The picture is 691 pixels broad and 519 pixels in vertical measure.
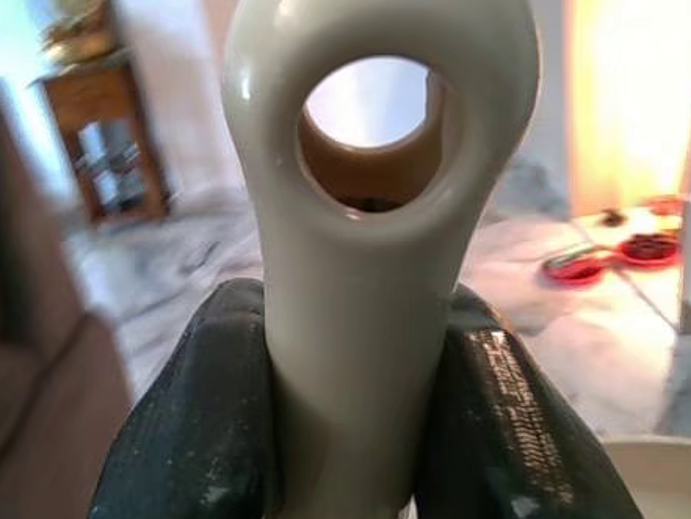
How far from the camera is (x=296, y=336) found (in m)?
0.068

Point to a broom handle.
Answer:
[376, 187]

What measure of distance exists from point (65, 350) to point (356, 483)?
903mm

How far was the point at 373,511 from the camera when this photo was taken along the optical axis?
0.270ft

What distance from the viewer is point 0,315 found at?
80.3cm

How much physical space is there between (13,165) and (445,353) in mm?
917

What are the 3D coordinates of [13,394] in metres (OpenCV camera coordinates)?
(-0.408, 0.166, 0.747)

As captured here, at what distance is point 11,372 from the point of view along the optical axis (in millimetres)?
762

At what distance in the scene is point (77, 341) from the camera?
0.915m

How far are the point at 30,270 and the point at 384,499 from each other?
0.879m

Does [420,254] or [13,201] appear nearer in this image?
[420,254]

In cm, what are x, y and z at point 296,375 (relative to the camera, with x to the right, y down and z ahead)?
(-0.5, 1.3, 7.0)

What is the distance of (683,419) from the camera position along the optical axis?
4.037ft

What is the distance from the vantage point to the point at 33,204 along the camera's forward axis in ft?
2.862

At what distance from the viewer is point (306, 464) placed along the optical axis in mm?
75
